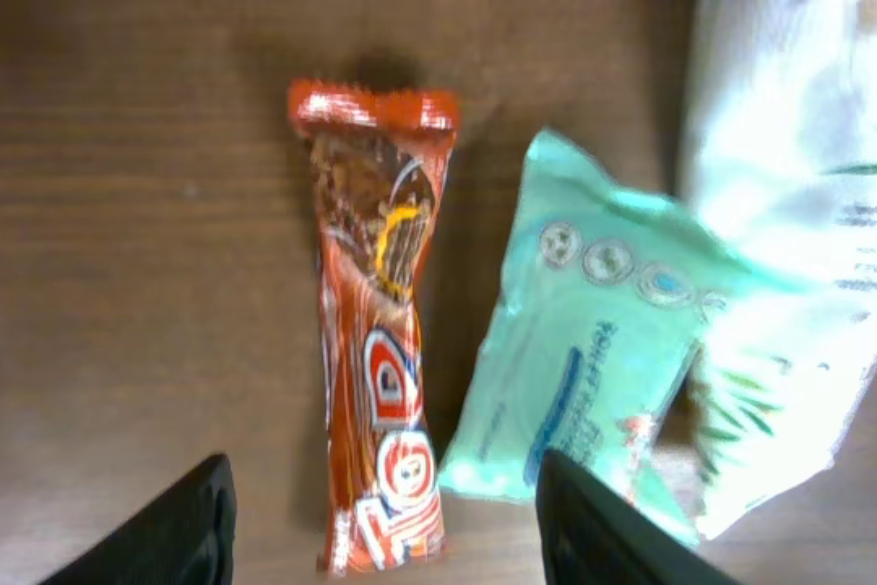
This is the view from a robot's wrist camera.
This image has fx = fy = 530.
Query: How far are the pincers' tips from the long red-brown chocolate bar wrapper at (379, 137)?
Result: 9.8 centimeters
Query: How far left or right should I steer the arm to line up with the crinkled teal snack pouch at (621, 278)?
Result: 6.4 centimeters to the right
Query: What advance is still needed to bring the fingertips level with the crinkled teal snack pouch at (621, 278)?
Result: 6.1 centimeters
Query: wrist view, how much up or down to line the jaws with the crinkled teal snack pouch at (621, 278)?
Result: 1.3 centimeters up
